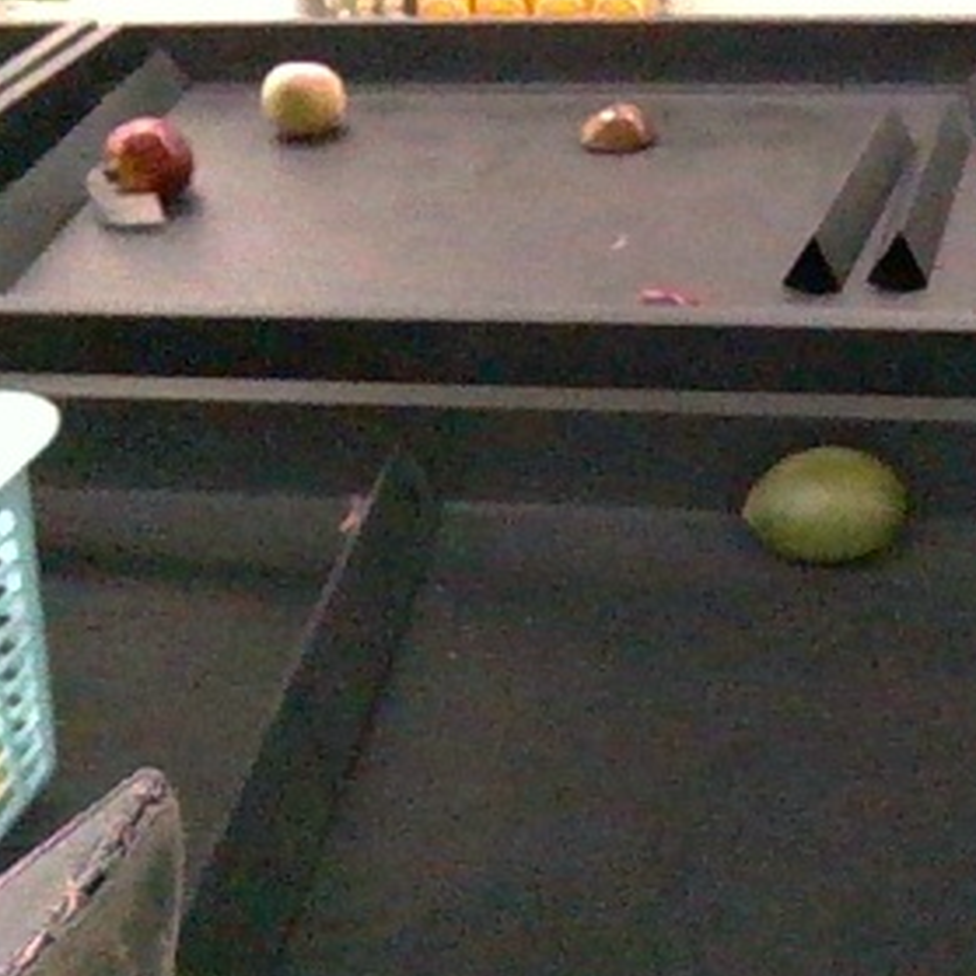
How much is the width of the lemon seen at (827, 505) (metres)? 0.092 m
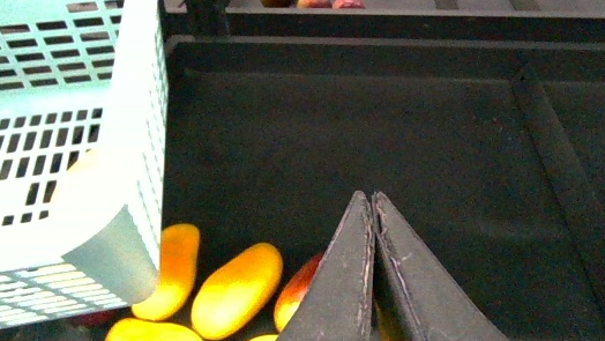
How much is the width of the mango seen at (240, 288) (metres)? 0.063 m
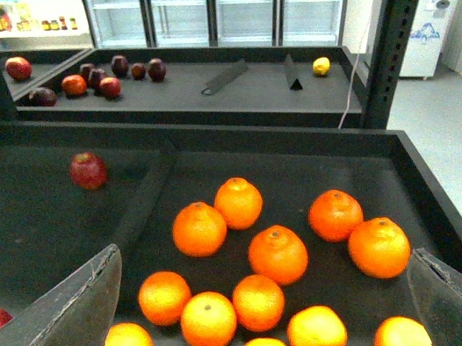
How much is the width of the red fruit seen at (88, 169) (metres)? 0.080 m
